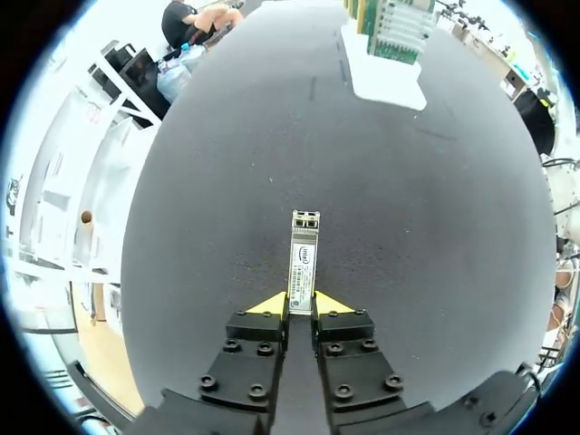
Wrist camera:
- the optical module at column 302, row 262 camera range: 10 centimetres
